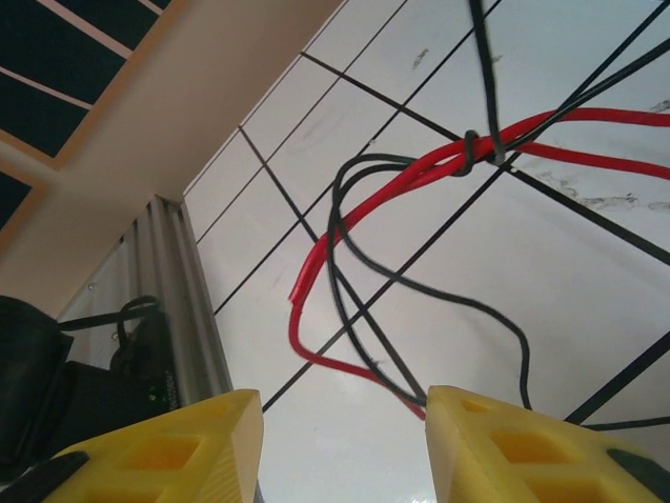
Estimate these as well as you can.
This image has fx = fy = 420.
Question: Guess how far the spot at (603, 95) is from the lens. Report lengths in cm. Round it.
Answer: 18

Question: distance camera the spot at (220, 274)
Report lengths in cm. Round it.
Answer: 33

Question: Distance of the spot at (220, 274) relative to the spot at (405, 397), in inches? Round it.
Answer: 8

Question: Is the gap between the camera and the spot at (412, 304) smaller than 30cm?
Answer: Yep.

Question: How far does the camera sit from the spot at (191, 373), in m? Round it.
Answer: 0.29

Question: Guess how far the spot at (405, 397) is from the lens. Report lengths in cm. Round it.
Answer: 18

